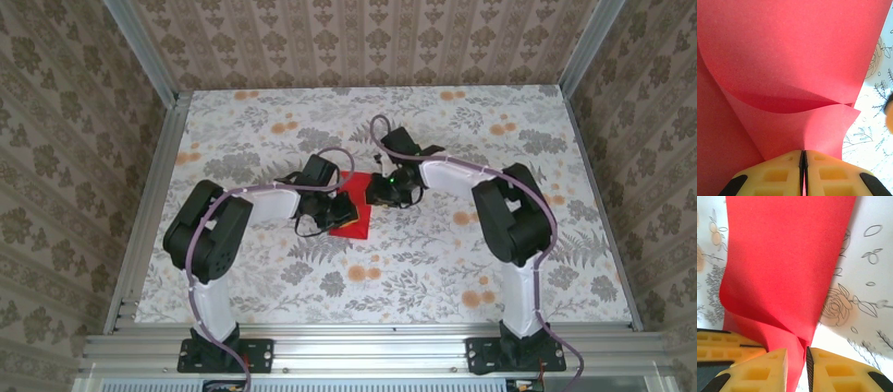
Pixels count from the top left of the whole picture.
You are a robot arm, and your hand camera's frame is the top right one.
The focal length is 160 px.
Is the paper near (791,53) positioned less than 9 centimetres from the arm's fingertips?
yes
